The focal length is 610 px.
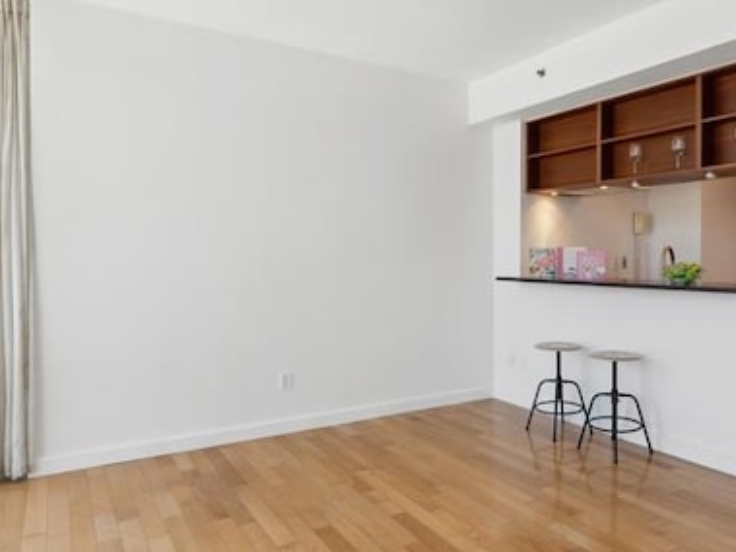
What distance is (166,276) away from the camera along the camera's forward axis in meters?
4.31

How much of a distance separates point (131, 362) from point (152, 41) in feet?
6.84

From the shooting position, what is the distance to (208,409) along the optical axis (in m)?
4.48

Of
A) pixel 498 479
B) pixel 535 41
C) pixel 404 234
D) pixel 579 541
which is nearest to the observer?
pixel 579 541

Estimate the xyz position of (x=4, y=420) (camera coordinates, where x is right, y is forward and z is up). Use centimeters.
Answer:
(-204, 398, -81)

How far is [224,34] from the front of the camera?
14.3ft

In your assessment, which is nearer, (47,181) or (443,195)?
(47,181)

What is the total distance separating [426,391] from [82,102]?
328cm

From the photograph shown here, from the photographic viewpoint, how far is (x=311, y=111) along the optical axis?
184 inches

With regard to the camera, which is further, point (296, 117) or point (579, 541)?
point (296, 117)

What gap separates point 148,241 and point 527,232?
9.71 feet

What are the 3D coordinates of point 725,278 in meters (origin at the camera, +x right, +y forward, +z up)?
(3.65, 5.76, -0.04)

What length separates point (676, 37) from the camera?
328cm

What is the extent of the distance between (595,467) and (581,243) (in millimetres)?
2362

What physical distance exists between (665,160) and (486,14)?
162 cm

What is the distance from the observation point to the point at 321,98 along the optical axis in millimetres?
4704

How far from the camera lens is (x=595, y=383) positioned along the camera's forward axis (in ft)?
14.6

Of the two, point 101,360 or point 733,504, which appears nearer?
point 733,504

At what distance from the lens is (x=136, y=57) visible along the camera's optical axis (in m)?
4.15

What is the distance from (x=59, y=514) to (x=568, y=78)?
4.03 meters

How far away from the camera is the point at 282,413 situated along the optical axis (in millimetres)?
4704

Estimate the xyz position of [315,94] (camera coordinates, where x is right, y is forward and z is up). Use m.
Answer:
(-0.38, 4.68, 1.39)

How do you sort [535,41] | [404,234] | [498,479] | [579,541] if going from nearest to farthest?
[579,541]
[498,479]
[535,41]
[404,234]
